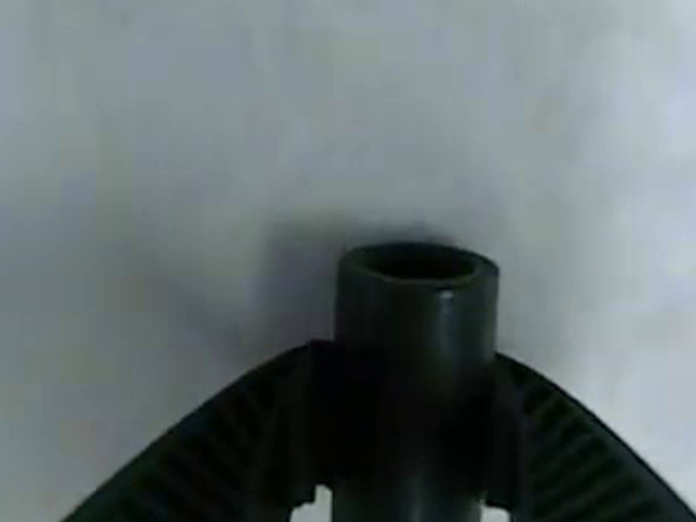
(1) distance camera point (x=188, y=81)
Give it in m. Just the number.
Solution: 0.133
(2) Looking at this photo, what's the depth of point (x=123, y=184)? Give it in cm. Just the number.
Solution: 13.9
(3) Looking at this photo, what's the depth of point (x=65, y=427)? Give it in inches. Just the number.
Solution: 6.0
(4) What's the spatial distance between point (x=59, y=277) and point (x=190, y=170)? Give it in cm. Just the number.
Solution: 2.5
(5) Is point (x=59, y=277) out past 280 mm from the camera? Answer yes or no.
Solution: No
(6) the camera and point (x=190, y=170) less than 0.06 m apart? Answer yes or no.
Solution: No
